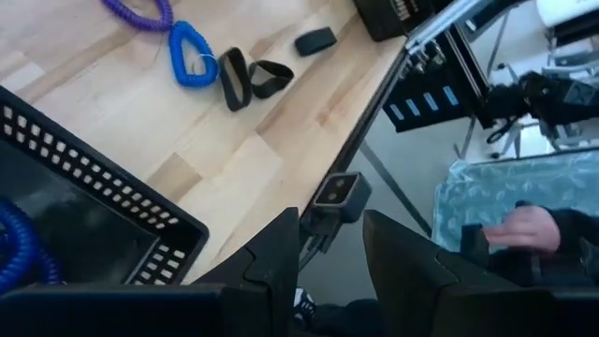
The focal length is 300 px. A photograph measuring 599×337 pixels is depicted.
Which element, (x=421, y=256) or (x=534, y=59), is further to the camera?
(x=534, y=59)

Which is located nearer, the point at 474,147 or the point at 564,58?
the point at 474,147

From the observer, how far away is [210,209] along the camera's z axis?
0.261 meters

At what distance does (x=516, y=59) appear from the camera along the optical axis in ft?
11.012

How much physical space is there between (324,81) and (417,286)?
33.2 centimetres

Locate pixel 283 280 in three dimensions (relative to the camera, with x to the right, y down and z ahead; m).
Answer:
(-0.004, 0.025, 0.071)

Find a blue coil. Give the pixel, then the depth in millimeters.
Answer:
(19,248), 168 millimeters

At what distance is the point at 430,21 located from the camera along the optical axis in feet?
1.529

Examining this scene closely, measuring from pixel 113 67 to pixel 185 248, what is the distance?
14.9 cm

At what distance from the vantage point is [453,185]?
2.159 m

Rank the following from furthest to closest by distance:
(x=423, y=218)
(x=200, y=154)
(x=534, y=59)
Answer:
(x=534, y=59), (x=423, y=218), (x=200, y=154)

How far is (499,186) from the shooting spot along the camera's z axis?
1.900 m

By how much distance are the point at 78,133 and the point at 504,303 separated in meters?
0.254

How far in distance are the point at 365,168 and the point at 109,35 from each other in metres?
1.578

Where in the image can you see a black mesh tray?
[103,202]

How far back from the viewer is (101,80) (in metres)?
0.223

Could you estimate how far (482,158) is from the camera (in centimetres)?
276.6

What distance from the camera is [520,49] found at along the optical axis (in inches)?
136.35

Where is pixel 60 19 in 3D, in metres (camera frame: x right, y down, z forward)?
(-0.171, -0.108, 0.213)
